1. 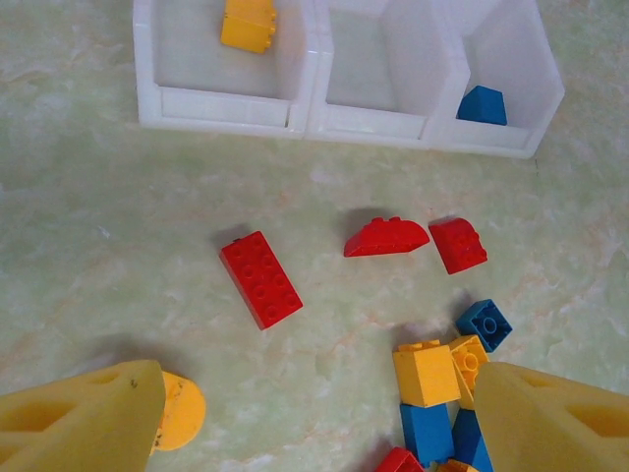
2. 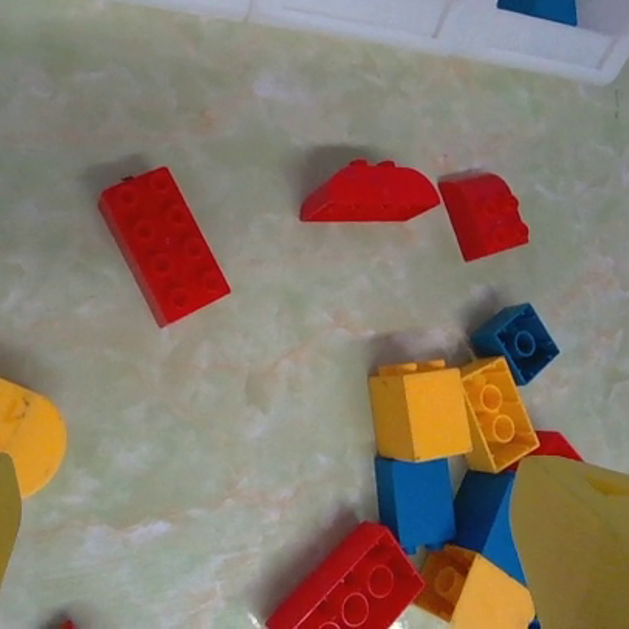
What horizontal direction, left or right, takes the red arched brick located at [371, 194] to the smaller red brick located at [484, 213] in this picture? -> right
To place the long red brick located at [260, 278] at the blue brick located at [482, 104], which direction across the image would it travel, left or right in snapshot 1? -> right
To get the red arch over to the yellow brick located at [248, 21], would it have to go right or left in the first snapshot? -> left
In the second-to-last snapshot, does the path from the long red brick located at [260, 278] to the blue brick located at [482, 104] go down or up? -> up
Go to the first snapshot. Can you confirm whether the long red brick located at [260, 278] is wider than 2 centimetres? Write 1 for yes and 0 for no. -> 1
